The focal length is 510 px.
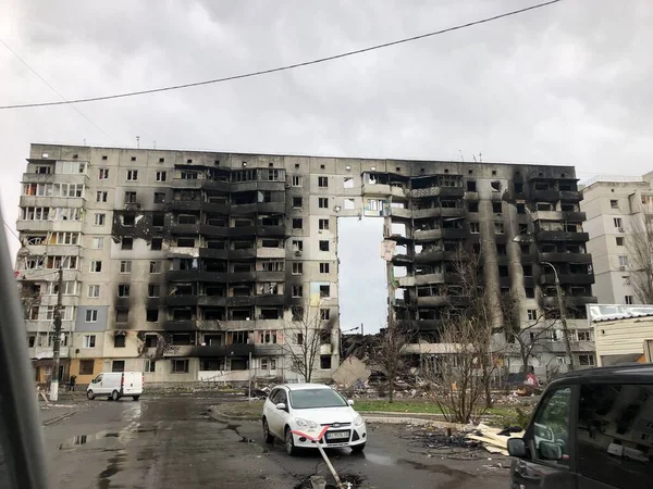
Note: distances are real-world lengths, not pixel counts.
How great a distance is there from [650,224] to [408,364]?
3013 centimetres

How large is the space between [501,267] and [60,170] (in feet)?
190

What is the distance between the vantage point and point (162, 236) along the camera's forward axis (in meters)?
64.0

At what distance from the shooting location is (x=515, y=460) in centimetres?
511

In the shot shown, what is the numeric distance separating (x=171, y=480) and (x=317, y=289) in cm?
5532

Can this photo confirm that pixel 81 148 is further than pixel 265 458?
Yes

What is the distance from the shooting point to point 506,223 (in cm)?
7094

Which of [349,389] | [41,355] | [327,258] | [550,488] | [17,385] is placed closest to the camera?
[17,385]

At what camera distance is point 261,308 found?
63.1 meters

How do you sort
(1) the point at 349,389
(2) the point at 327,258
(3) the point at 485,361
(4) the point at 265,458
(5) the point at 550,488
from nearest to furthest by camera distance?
(5) the point at 550,488 → (4) the point at 265,458 → (3) the point at 485,361 → (1) the point at 349,389 → (2) the point at 327,258

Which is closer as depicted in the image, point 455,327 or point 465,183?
point 455,327

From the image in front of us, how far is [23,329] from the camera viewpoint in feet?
4.49

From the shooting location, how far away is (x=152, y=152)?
218 ft

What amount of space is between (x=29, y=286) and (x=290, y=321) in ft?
93.1

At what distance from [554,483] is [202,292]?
203 ft

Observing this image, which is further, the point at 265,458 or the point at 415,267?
the point at 415,267

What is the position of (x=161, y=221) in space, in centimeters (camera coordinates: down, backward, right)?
(-296, -6500, -2087)

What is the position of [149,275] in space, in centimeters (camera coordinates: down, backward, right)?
(379, -6269, -2159)

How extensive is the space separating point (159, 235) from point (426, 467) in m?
58.6

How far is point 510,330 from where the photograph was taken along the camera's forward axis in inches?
2115

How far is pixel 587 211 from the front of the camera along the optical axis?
7819 centimetres

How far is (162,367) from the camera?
59375mm

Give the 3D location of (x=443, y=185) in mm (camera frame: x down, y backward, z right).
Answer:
(-8194, -70938, 16162)
